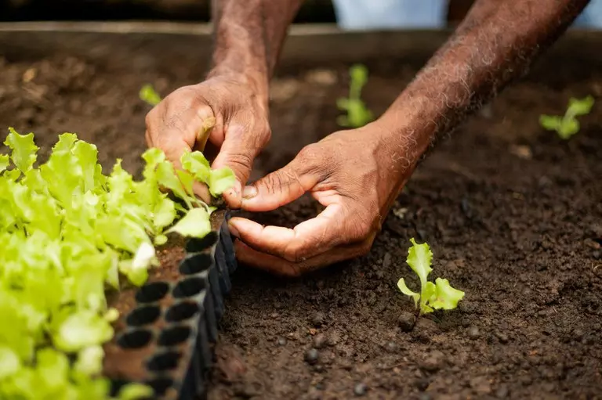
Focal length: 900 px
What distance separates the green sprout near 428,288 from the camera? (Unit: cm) 72.6cm
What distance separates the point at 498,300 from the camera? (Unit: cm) 77.2cm
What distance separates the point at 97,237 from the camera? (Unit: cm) 65.6cm
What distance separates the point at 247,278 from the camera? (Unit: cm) 77.3cm
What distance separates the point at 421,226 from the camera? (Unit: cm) 85.9cm
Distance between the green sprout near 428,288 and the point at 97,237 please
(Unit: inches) 10.4in
